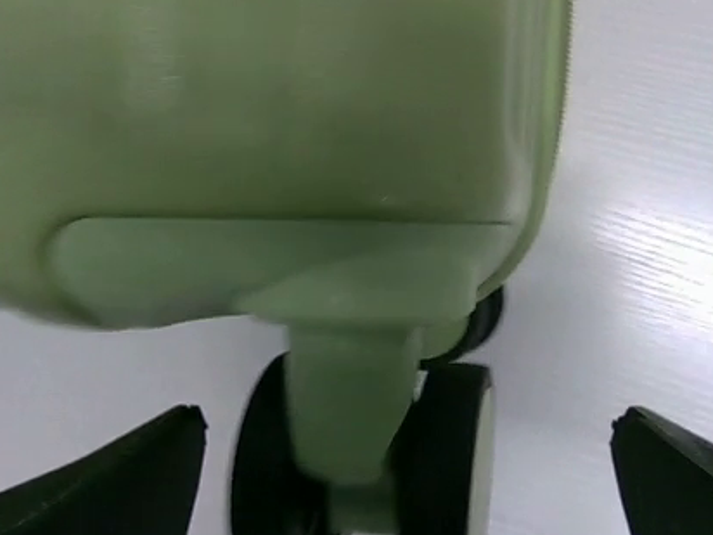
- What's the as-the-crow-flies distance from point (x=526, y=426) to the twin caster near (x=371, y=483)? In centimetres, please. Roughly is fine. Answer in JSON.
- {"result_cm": 21}
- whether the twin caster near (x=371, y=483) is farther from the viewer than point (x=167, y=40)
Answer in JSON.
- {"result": true}
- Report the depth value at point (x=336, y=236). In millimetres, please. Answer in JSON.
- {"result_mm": 119}
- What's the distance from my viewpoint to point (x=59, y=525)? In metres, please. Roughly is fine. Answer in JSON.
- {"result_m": 0.09}
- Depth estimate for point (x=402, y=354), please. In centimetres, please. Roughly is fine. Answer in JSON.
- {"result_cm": 13}
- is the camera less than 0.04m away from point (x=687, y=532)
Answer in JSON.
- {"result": false}
